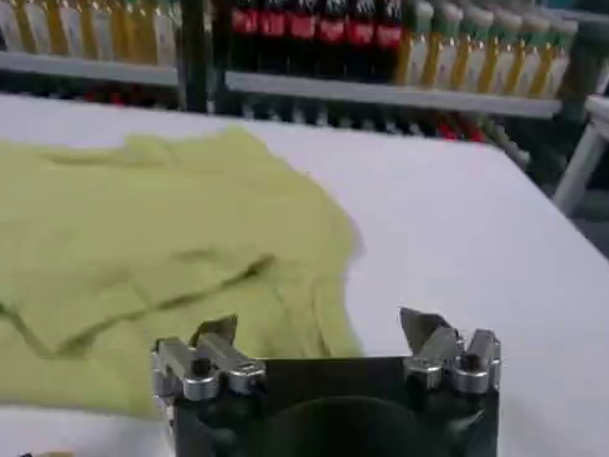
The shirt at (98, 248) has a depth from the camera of 307 mm.
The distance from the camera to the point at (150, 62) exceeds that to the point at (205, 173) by 602 mm.
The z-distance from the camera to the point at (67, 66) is 995 mm.
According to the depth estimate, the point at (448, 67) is 1020 mm from the camera.
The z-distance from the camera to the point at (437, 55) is 1011 mm.
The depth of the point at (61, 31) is 989 mm.
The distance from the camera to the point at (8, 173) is 390 mm.
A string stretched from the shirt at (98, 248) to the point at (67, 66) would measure 899 mm.
